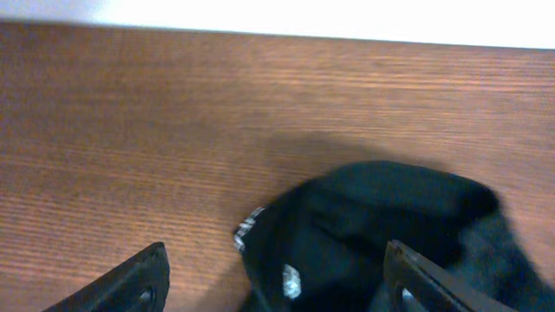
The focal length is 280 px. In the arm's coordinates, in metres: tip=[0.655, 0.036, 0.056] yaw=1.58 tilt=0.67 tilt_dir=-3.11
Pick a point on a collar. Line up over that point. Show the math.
Collar: at (364, 226)
Spot straight below the gripper: (277, 243)
Gap right in the image: about 0.044 m
Gap up in the image: about 0.009 m
Image right, in the arm's axes = (cos(yaw), sin(yaw)) = (cos(1.58), sin(1.58)) = (-0.009, 1.000)
Image up, in the arm's axes = (-sin(yaw), cos(yaw)) = (-1.000, -0.009)
Move = gap right * image right + gap up * image up = 0.044 * (-0.009, 1.000) + 0.009 * (-1.000, -0.009) = (-0.009, 0.044) m
New position = tip + move = (0.655, 0.036) + (-0.009, 0.044) = (0.646, 0.080) m
Distance to move = sqrt((-0.009)^2 + 0.044^2) = 0.045 m
Lined up before the move (within 0.02 m)? 0.045 >= 0.02, so no
